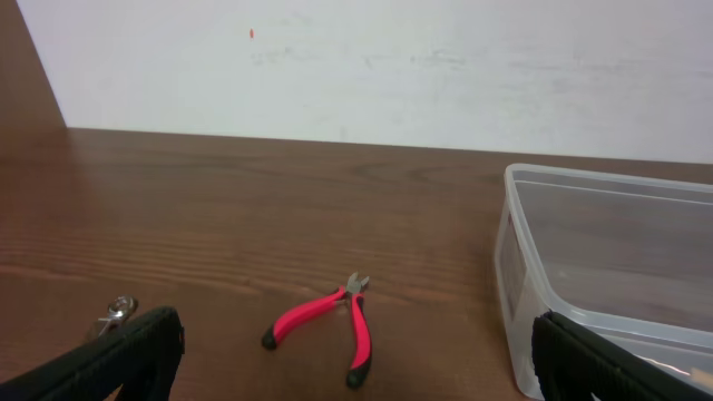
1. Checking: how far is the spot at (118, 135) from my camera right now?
60.2 cm
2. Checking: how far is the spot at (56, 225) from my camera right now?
39.1 cm
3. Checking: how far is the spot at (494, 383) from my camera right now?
25.8 cm
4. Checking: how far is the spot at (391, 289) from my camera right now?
33.3 cm
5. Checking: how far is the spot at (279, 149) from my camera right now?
58.1 cm
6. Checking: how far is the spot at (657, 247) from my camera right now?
35.9 cm
